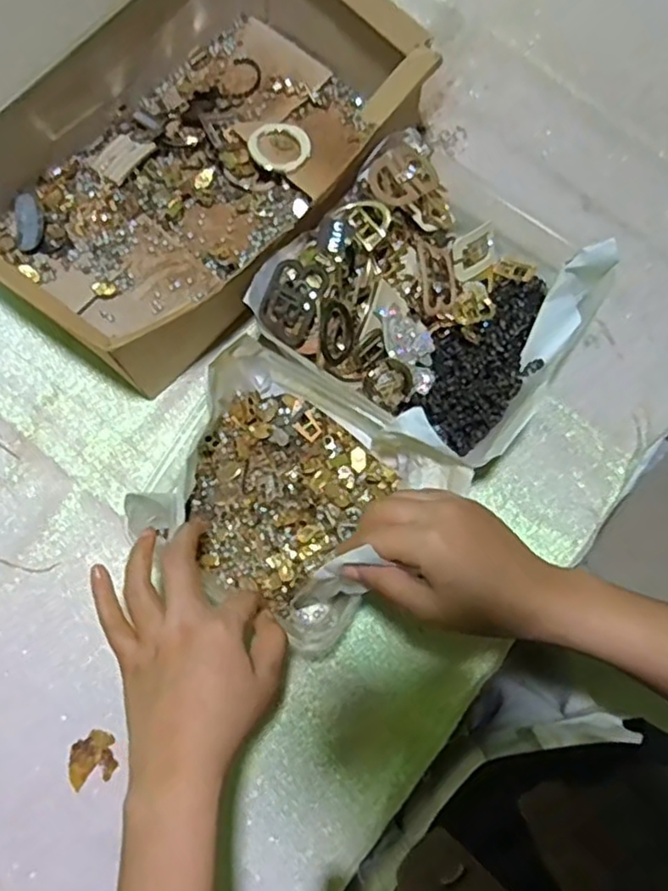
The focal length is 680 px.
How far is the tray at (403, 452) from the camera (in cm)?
47.1
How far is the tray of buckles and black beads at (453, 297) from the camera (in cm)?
51.0
